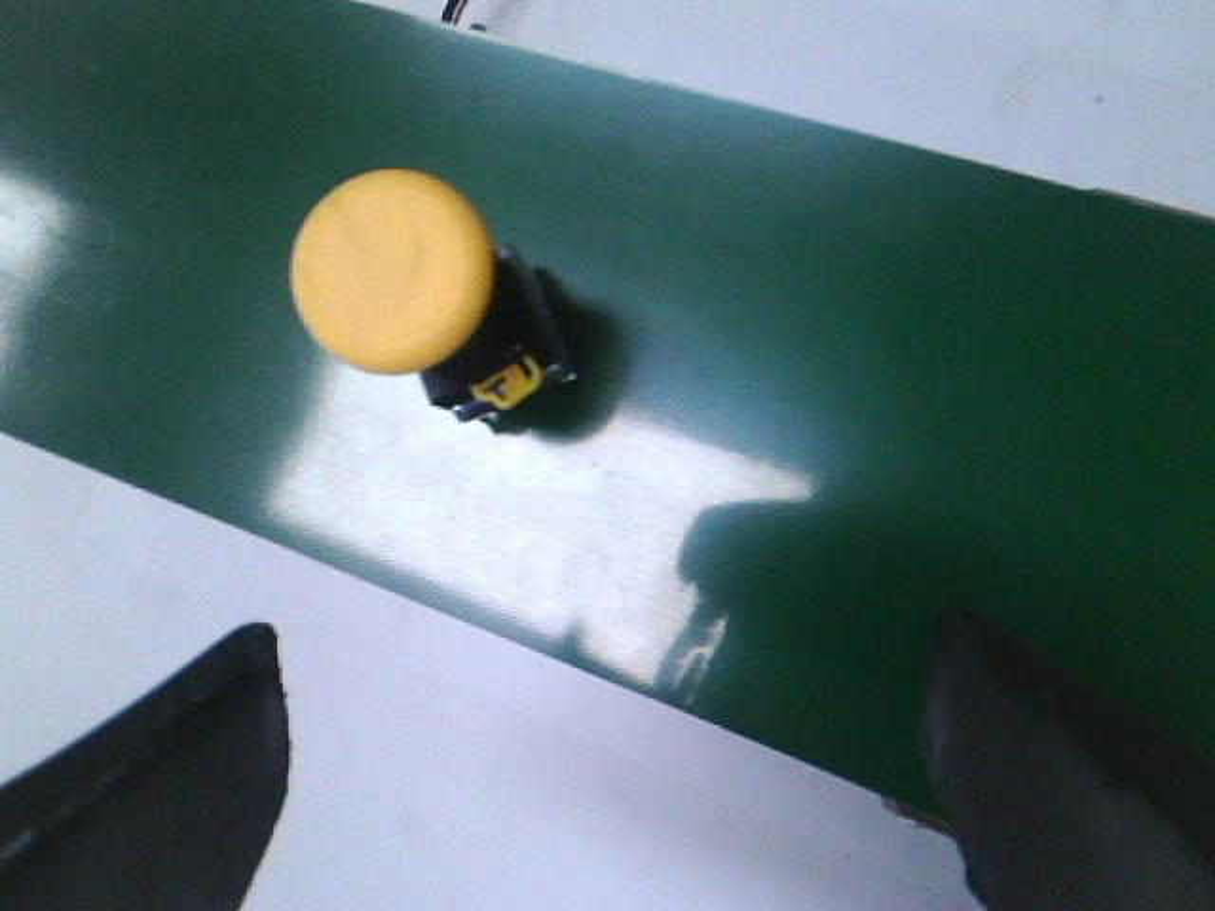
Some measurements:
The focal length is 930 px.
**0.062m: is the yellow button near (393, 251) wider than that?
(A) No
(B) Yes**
A

